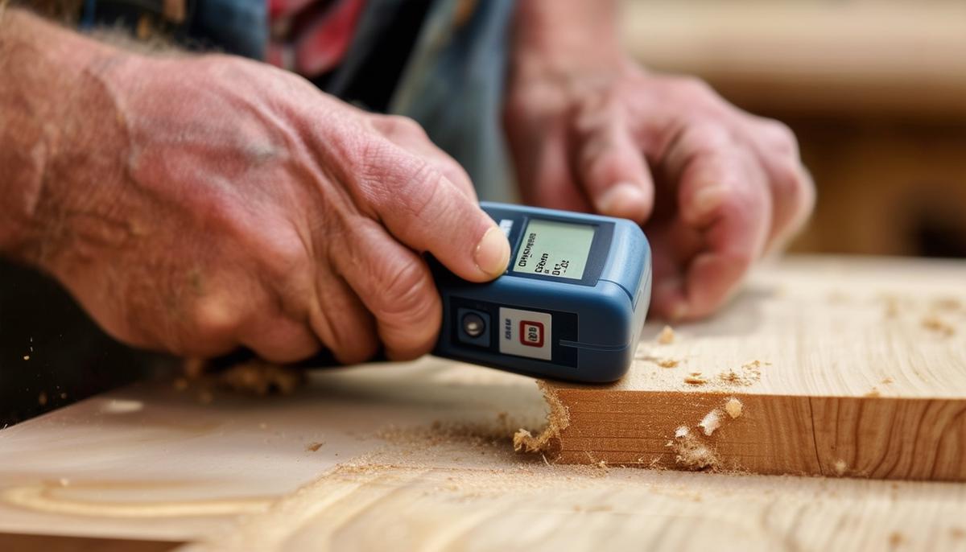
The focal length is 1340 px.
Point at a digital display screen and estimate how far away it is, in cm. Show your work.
Position in the image: (555, 249)
Edges: (517, 254), (592, 241)
Size in pixels = √((592 − 517)² + (254 − 241)²) = 76 px
Physical size ≈ 2.8 cm
Distance = focal length × physical size / size in pixels = 1340 × 2.8 / 76 = 49.4 cm
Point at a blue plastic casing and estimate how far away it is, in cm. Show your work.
Position in the image: (566, 301)
Edges: (443, 320), (649, 286)
Size in pixels = √((649 − 443)² + (320 − 286)²) = 209 px
Physical size ≈ 7.5 cm
Distance = focal length × physical size / size in pixels = 1340 × 7.5 / 209 = 48.1 cm
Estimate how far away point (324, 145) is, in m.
0.502
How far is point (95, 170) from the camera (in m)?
0.507
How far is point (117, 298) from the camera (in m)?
0.522
